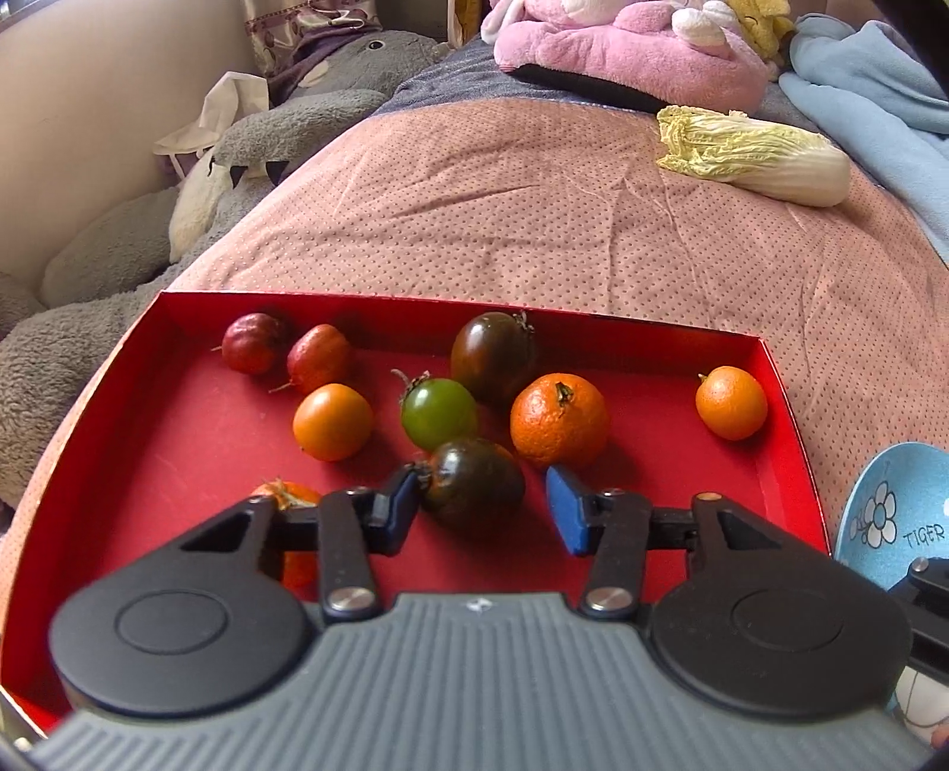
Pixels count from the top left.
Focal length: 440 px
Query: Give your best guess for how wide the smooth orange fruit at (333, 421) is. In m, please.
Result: approx. 0.031m
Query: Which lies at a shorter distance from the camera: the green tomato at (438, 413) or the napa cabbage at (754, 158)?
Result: the green tomato
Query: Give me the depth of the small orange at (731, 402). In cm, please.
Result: approx. 17.6cm
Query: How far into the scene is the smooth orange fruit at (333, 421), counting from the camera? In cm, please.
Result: approx. 16.7cm
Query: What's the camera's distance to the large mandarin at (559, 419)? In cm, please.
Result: approx. 16.3cm
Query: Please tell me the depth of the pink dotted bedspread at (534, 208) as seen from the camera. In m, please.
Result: approx. 0.301m
